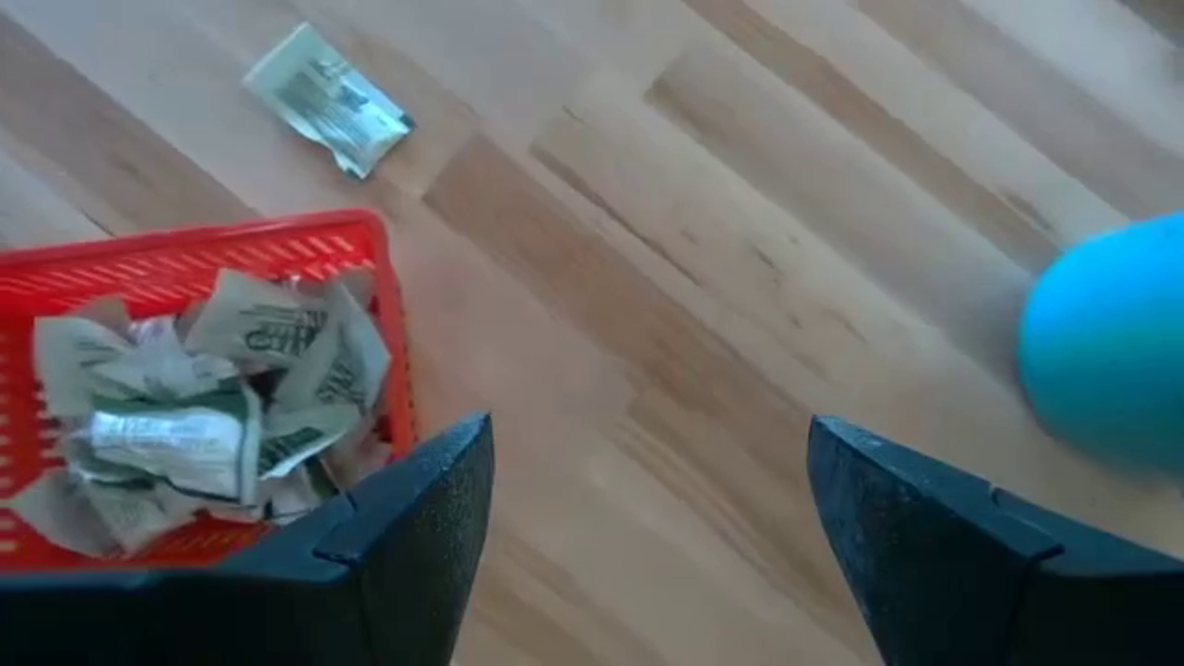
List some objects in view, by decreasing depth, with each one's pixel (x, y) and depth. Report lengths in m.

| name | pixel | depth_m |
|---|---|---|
| small green white packet | [304, 80] | 0.246 |
| small green white packet | [289, 439] | 0.206 |
| red plastic basket | [161, 272] | 0.204 |
| blue round object | [1101, 332] | 0.201 |
| small green white packet | [204, 444] | 0.195 |

